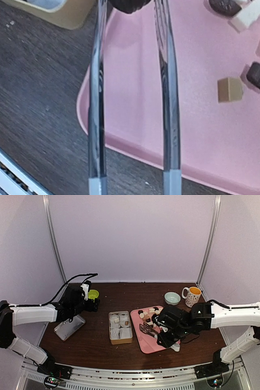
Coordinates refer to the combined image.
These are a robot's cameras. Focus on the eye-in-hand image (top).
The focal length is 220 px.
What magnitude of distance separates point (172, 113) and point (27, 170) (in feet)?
0.675

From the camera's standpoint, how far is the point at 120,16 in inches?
7.90

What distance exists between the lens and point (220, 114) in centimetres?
19.1

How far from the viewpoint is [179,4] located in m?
0.197

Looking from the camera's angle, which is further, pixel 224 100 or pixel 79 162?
pixel 79 162

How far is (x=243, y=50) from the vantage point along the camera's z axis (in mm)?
189

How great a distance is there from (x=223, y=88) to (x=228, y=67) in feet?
0.082

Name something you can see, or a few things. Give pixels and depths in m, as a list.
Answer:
- tan box [61, 12]: 0.167 m
- pink tray [137, 120]: 0.200 m

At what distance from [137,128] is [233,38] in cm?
12.4

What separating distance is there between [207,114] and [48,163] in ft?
0.535

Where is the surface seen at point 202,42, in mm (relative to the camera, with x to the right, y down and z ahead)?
(66, -51, 194)

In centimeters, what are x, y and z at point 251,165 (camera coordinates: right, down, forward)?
(11.6, 6.5, 18.6)

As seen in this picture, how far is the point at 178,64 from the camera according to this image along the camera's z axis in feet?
0.644

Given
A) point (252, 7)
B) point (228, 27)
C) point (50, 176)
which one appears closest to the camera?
point (252, 7)

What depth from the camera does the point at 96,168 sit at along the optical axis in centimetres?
6.5

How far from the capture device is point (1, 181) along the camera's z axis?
218 mm

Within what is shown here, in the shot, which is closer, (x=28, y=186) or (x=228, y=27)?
(x=228, y=27)

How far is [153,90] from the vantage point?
7.81 inches
